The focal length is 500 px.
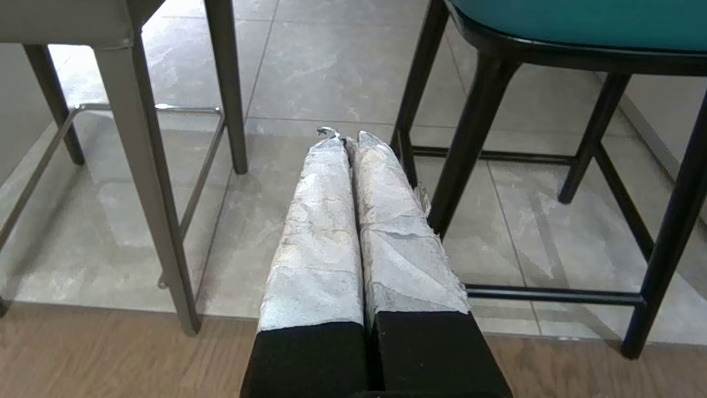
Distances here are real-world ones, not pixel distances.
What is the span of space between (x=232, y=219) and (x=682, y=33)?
0.79 m

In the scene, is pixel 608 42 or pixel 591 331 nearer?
pixel 608 42

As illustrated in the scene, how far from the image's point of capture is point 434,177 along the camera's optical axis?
1145mm

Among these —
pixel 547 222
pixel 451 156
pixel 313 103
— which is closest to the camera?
pixel 451 156

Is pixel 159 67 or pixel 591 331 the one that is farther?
pixel 159 67

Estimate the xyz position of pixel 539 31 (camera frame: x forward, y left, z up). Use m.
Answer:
(0.472, -0.170, 0.155)

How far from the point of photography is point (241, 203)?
3.400 ft

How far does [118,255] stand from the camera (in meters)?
0.91

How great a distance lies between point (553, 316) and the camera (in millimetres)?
905

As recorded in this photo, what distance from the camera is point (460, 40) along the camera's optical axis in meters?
1.65

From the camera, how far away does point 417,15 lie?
1.76 m

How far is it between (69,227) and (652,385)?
1.06 metres

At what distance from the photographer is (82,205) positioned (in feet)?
3.24

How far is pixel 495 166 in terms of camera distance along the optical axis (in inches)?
46.76

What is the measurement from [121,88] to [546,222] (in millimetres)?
874

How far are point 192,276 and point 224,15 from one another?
18.41 inches

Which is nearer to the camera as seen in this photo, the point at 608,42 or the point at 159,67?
the point at 608,42

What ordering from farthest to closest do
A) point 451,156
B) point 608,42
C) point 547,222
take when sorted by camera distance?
point 547,222, point 451,156, point 608,42

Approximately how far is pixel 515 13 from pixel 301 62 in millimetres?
1089

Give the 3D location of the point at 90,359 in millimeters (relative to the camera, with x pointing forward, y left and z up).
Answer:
(758, 417, -255)

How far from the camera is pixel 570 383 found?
0.82m

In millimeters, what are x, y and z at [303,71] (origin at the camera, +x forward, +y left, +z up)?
(1440, 148, 372)

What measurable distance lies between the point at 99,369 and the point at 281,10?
1.37m
